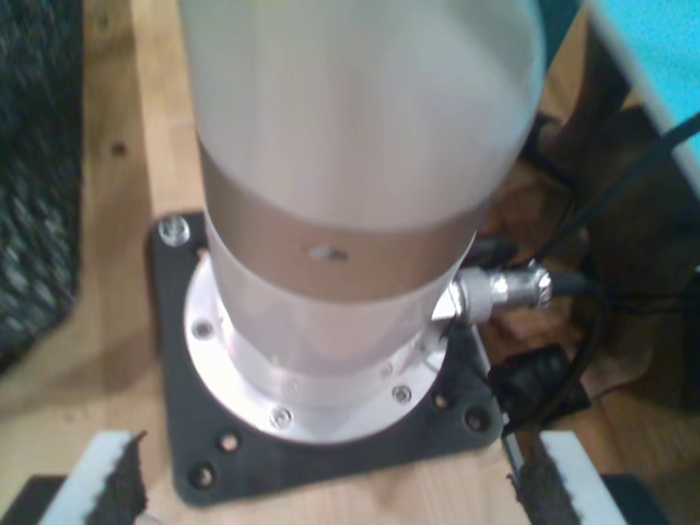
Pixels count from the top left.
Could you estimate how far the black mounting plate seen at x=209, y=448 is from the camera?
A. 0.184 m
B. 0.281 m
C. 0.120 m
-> B
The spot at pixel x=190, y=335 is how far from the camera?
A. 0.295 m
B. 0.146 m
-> A
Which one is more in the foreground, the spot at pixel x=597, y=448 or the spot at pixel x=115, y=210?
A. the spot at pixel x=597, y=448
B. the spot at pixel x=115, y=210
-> B
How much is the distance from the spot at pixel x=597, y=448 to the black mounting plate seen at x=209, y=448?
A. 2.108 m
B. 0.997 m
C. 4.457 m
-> B
